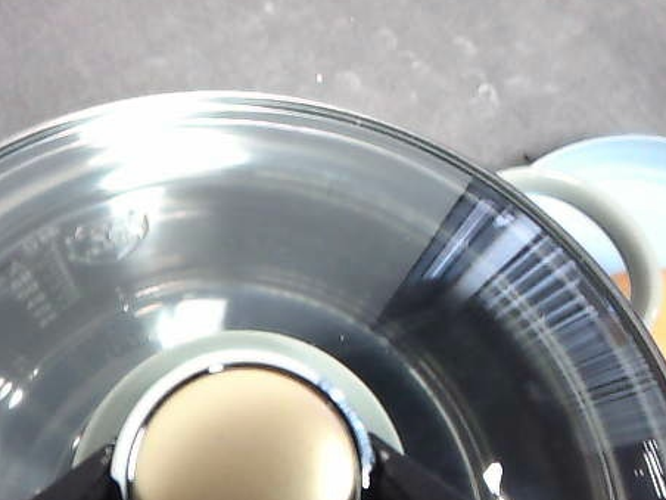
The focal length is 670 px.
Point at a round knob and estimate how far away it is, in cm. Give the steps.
Position in the image: (248, 480)
Edges: (133, 483), (358, 483)
Apparent size = 358 - 133 = 225 px
Physical size ≈ 3.5 cm
Depth = focal length · physical size / apparent size = 670 · 3.5 / 225 = 10.4 cm
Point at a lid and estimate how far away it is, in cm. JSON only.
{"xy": [146, 236], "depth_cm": 19.3}
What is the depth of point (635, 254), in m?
0.215
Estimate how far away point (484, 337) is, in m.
0.191
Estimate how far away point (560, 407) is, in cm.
18.6
